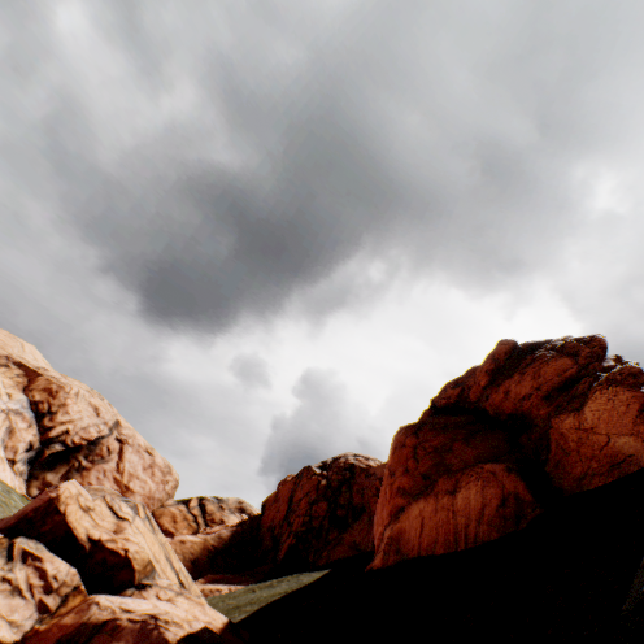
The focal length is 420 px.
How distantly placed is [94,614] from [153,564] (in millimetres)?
6405

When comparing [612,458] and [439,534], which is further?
[439,534]

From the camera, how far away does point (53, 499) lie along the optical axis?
14202 millimetres

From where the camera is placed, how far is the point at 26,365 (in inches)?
2064

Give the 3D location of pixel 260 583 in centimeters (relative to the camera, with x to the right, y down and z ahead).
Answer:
(-385, 1622, 2457)

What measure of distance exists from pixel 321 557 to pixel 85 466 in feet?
132

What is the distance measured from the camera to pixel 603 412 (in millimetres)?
12602

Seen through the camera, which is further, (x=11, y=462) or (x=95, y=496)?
(x=11, y=462)

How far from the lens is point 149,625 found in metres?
9.60

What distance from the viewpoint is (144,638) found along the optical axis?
30.2 ft

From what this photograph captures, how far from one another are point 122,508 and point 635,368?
20403 mm

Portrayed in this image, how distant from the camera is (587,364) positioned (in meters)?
15.7

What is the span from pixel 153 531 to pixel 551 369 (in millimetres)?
18998

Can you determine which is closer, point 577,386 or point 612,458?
point 612,458

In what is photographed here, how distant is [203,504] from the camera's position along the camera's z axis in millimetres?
61678

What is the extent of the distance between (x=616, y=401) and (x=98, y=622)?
15291 millimetres

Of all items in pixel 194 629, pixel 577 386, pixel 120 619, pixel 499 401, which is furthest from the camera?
pixel 499 401

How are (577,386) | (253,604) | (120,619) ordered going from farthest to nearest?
(253,604), (577,386), (120,619)

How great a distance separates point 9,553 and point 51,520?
222 centimetres

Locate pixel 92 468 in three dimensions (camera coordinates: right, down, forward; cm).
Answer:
(-3154, 2017, 5375)

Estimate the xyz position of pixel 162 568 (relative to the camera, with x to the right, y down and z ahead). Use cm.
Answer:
(-715, 1107, 1754)

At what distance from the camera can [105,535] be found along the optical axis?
586 inches

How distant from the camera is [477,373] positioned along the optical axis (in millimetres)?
18571
